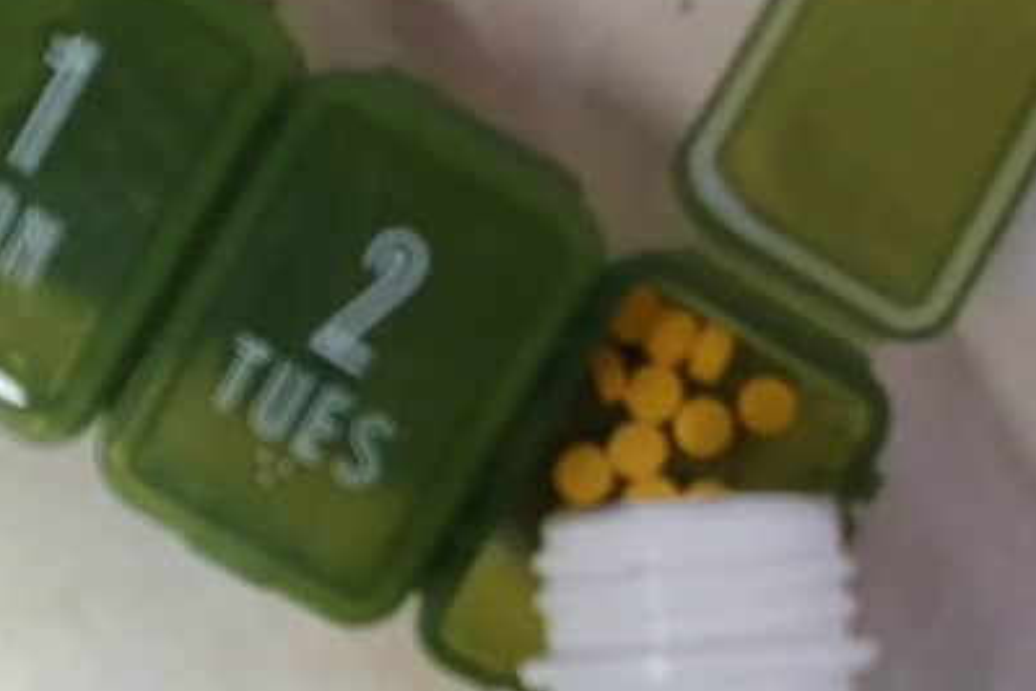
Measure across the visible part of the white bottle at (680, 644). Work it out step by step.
True size ≈ 2.3 cm
Opposite edges: (546, 644), (873, 644)
Apparent size = 873 - 546 = 327 px
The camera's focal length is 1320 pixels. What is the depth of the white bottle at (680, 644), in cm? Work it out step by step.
Distance from the camera = focal length × true size / apparent size = 1320 × 2.3 / 327 = 9.3 cm
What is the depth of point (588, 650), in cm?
8.8
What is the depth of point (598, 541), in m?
0.089
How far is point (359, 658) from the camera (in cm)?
12.6
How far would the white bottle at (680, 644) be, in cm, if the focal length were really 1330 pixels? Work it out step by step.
Distance from the camera = focal length × true size / apparent size = 1330 × 2.3 / 327 = 9.4 cm
